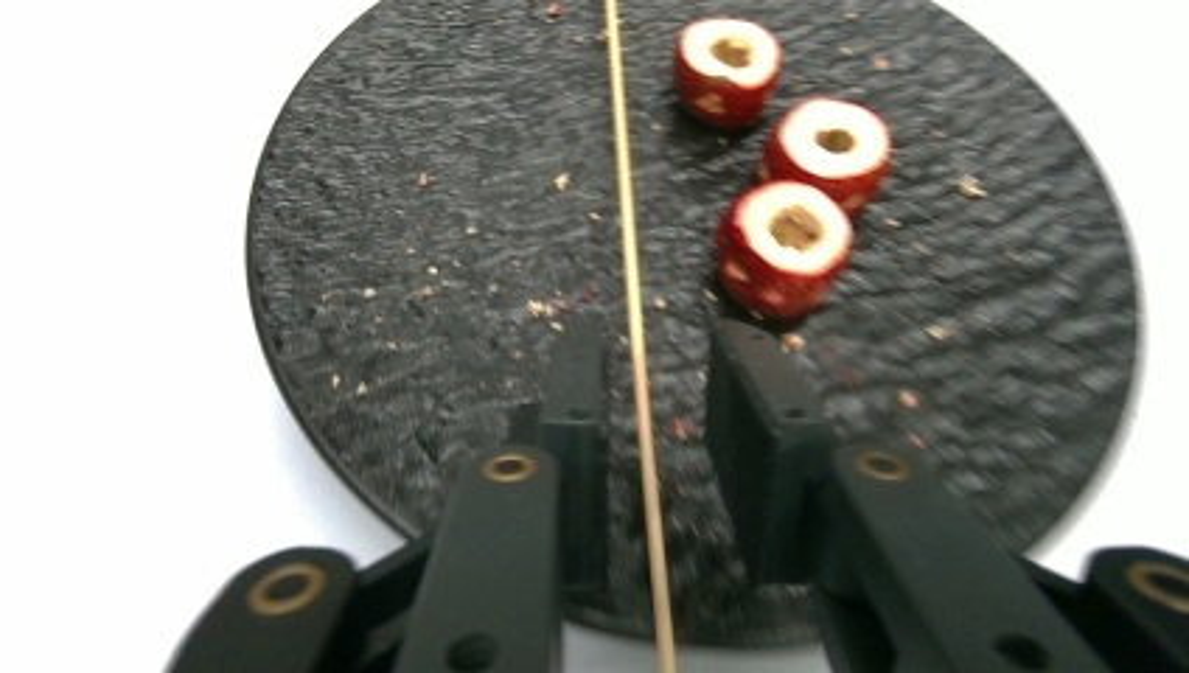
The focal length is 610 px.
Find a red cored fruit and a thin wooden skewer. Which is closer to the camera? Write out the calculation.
Red cored fruit: pixel (786, 234), depth ≈ 14.0 cm
Thin wooden skewer: pixel (657, 567), depth ≈ 10.9 cm
Comparison: 10.9 < 14.0
Closer: thin wooden skewer
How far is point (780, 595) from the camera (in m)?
0.108
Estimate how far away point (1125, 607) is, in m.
0.053
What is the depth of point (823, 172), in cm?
14.5
